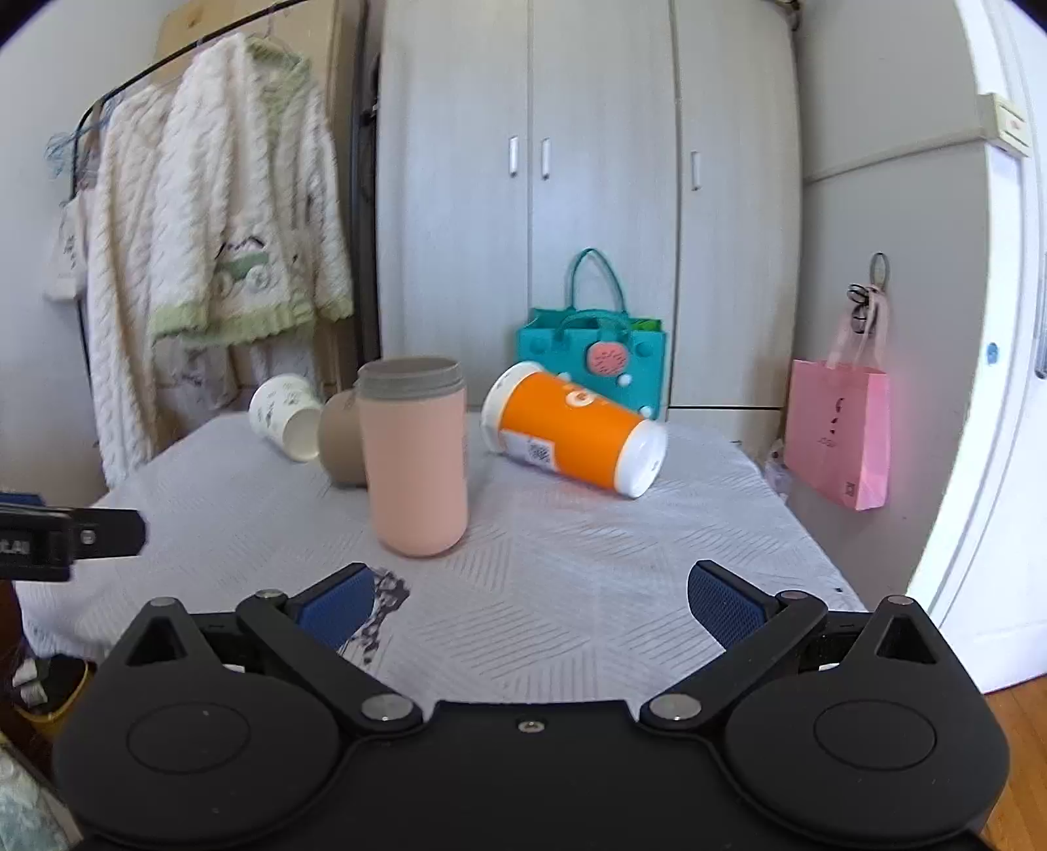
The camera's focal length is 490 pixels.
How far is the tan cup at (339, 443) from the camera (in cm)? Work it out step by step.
Physical size ≈ 7.2 cm
Edge pixels: (334, 396), (345, 488)
Apparent size = sqrt((345 - 334)^2 + (488 - 396)^2) = 93 px
Distance = focal length * physical size / apparent size = 490 * 7.2 / 93 = 37.9 cm
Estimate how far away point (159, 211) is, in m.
0.564
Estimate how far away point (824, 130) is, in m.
0.840
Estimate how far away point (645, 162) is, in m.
0.959
